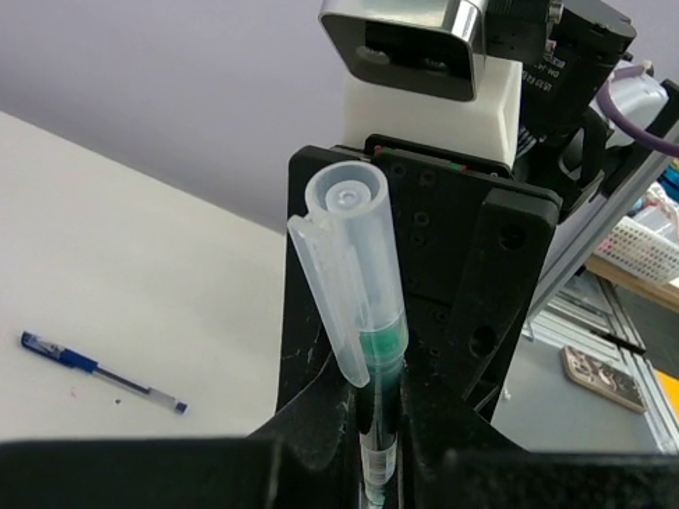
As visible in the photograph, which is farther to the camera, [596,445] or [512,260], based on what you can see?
[596,445]

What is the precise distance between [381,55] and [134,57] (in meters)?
0.67

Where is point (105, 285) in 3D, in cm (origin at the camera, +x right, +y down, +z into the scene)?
(-23.5, 3.1, 56.9)

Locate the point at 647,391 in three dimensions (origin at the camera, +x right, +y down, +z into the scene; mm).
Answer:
(516, 229, 865)

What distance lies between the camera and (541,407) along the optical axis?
0.71 metres

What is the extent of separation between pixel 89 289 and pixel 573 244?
0.65 meters

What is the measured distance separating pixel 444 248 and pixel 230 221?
599 millimetres

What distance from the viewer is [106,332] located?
1.722 feet

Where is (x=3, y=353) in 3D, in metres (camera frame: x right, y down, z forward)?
(-0.276, 0.082, 0.467)

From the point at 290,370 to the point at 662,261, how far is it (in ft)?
3.33

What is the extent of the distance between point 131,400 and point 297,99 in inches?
17.14

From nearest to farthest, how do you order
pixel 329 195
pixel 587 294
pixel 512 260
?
1. pixel 329 195
2. pixel 512 260
3. pixel 587 294

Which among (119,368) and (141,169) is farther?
(141,169)

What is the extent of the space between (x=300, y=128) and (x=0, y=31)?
391mm

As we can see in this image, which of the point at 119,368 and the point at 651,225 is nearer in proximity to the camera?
the point at 119,368

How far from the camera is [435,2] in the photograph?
135mm

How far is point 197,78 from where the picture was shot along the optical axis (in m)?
0.73

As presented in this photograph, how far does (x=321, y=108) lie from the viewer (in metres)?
0.74

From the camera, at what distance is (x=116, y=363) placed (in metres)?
0.50

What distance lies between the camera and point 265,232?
76.0cm

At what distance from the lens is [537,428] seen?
673 millimetres

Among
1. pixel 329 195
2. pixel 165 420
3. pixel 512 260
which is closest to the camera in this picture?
pixel 329 195

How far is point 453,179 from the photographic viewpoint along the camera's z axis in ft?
0.55
